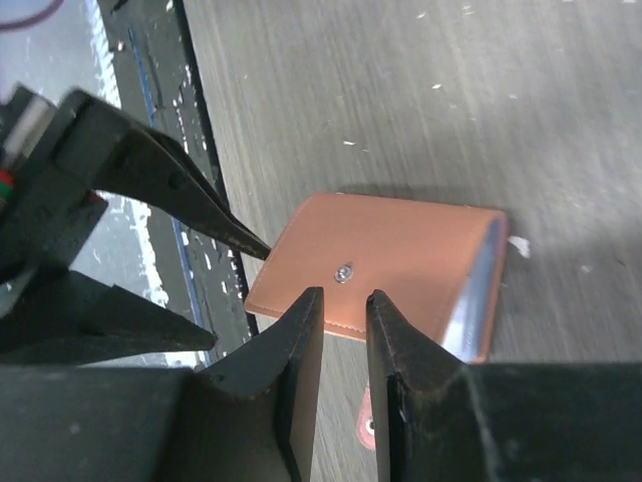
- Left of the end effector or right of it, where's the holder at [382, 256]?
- Easy: right.
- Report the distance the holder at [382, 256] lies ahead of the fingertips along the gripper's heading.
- About 1.3 inches.
